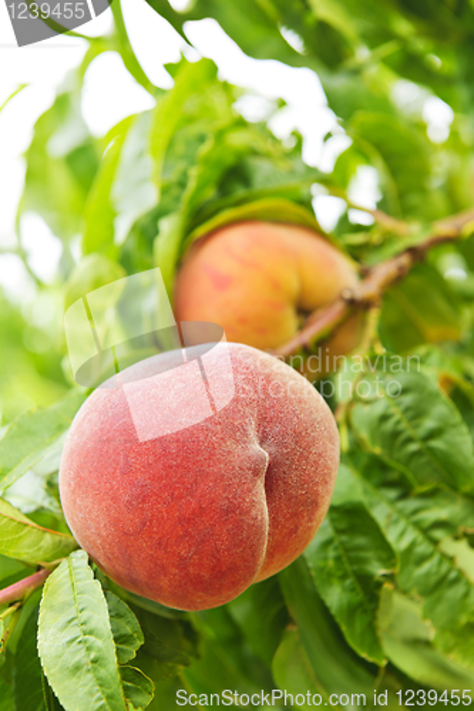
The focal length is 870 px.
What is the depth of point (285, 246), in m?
0.344
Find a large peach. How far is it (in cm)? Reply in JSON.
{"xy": [199, 474], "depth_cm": 22.5}
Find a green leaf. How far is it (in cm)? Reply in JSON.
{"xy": [352, 573], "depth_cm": 29.1}
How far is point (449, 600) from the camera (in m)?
0.303
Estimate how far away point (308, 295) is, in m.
0.355
